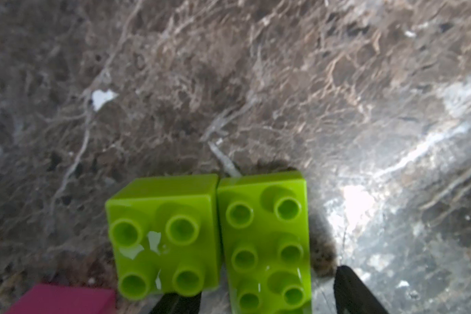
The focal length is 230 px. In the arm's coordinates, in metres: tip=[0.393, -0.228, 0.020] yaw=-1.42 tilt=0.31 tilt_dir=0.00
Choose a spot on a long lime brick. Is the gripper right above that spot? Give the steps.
Long lime brick: pixel (268, 259)
Where the gripper would land: (264, 276)
Gap right in the picture ≈ 0.001 m
Gap up in the picture ≈ 0.014 m
Picture right, in the arm's axes = (cos(yaw), sin(yaw)) = (cos(-1.42), sin(-1.42)) = (0.150, -0.989)
Picture up, in the arm's axes = (-sin(yaw), cos(yaw)) = (0.989, 0.150)
Move = gap right * picture right + gap up * picture up = 0.001 * (0.150, -0.989) + 0.014 * (0.989, 0.150) = (0.014, 0.001) m
Goal = tip + move = (0.393, -0.228) + (0.014, 0.001) = (0.407, -0.227) m
Distance to move = sqrt(0.014^2 + 0.001^2) = 0.014 m
Lined up (within 0.02 m)? 0.014 < 0.02, so yes
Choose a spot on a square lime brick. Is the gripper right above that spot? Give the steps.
Square lime brick: pixel (164, 242)
Where the gripper would land: (264, 276)
Gap right in the picture ≈ -0.031 m
Gap up in the picture ≈ 0.026 m
Picture right, in the arm's axes = (cos(yaw), sin(yaw)) = (cos(-1.42), sin(-1.42)) = (0.150, -0.989)
Picture up, in the arm's axes = (-sin(yaw), cos(yaw)) = (0.989, 0.150)
Move = gap right * picture right + gap up * picture up = -0.031 * (0.150, -0.989) + 0.026 * (0.989, 0.150) = (0.021, 0.035) m
Goal = tip + move = (0.393, -0.228) + (0.021, 0.035) = (0.414, -0.193) m
Distance to move = sqrt(0.021^2 + 0.035^2) = 0.041 m
Lined up (within 0.02 m)? 0.041 >= 0.02, so no
